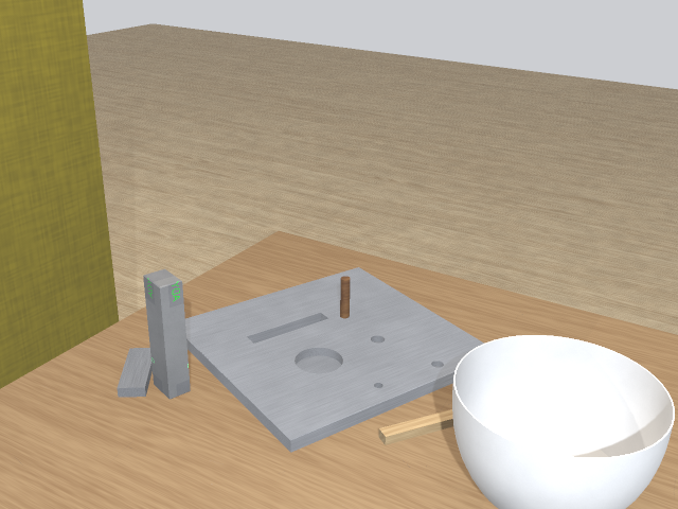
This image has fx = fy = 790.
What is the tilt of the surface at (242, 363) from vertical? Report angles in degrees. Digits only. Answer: 90
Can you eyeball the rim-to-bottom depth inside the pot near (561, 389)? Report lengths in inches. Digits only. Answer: 2.8
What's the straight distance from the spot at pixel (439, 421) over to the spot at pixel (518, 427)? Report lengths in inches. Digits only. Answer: 2.4
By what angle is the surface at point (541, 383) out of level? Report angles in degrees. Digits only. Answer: 76
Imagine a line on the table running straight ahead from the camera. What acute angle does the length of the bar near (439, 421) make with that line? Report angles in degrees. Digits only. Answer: 66
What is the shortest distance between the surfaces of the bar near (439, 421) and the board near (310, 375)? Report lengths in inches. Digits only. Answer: 0.9
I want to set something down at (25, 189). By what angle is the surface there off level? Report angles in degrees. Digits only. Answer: 90
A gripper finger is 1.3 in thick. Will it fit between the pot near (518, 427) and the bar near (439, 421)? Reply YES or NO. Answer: NO
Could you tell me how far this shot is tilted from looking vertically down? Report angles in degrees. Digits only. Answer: 65
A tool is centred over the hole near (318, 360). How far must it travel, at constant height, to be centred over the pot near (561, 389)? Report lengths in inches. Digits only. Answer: 8.4
